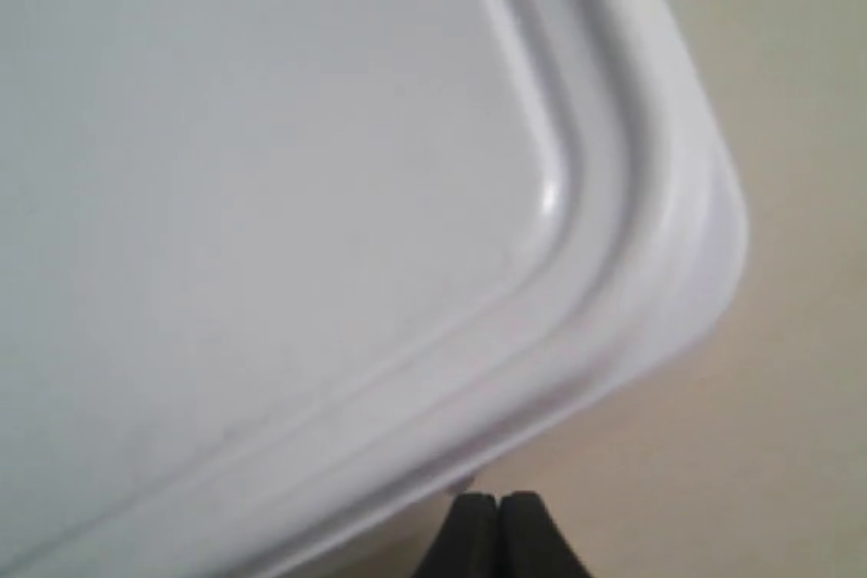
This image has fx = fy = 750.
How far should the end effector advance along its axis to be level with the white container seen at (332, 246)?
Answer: 0.053 metres
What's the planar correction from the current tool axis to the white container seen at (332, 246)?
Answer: 0.033 metres to the left, 0.037 metres up
